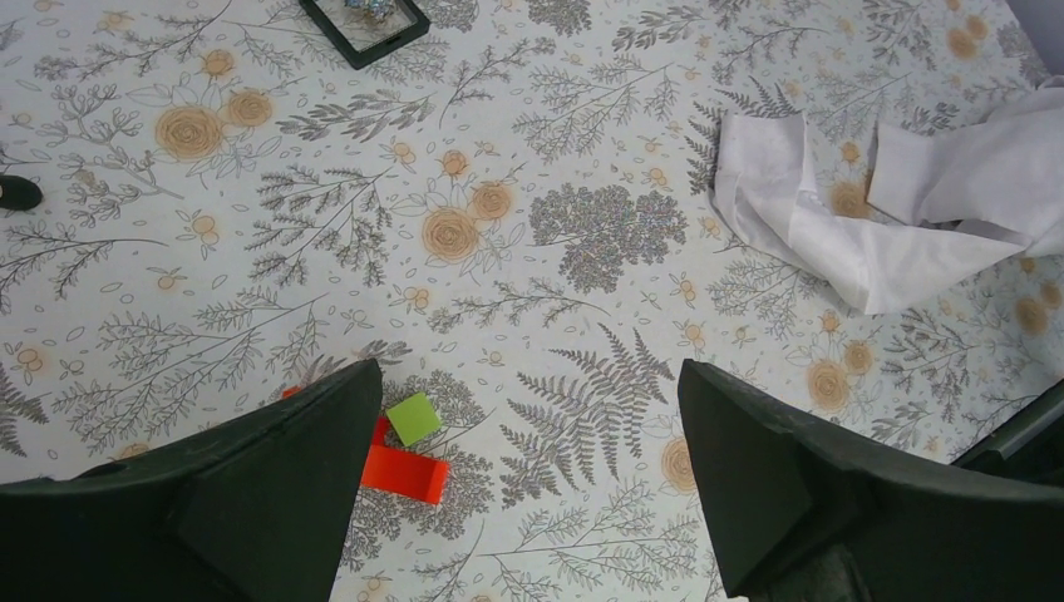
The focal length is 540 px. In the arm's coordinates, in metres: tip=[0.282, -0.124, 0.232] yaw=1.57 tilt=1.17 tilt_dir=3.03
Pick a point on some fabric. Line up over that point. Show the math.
Fabric: at (430, 212)
Spot straight below the gripper: (444, 424)
Error right in the image ≈ -0.017 m
Error up in the image ≈ 0.147 m
Image right, in the arm's axes = (cos(yaw), sin(yaw)) = (cos(1.57), sin(1.57)) = (0.001, 1.000)
Image up, in the arm's axes = (-sin(yaw), cos(yaw)) = (-1.000, 0.001)
Move = error right · image right + error up · image up = -0.017 · (0.001, 1.000) + 0.147 · (-1.000, 0.001) = (-0.147, -0.017) m
Target = tip + move = (0.282, -0.124) + (-0.147, -0.017) = (0.135, -0.141) m
Length of the move = √((-0.147)² + (-0.017)²) = 0.148 m
Lined up before moving (within 0.02 m)? 0.148 ≥ 0.02, so no
